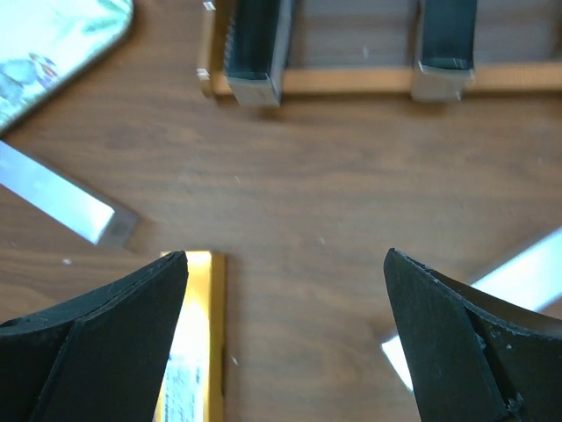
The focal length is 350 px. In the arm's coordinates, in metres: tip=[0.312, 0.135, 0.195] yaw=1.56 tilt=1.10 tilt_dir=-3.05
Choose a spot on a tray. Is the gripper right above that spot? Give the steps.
Tray: at (352, 46)
Where the gripper would land: (322, 276)
Offset right in the picture ~ 0.037 m
Offset up in the picture ~ 0.229 m
Picture right, in the arm's axes = (cos(yaw), sin(yaw)) = (cos(1.56), sin(1.56)) = (0.011, 1.000)
Picture up, in the arm's axes = (-sin(yaw), cos(yaw)) = (-1.000, 0.011)
Move = offset right * picture right + offset up * picture up = 0.037 * (0.011, 1.000) + 0.229 * (-1.000, 0.011) = (-0.229, 0.040) m
Target = tip + move = (0.312, 0.135) + (-0.229, 0.040) = (0.083, 0.175) m
Distance to move = sqrt((-0.229)**2 + 0.040**2) = 0.232 m
Lined up (within 0.02 m)? 0.232 >= 0.02, so no
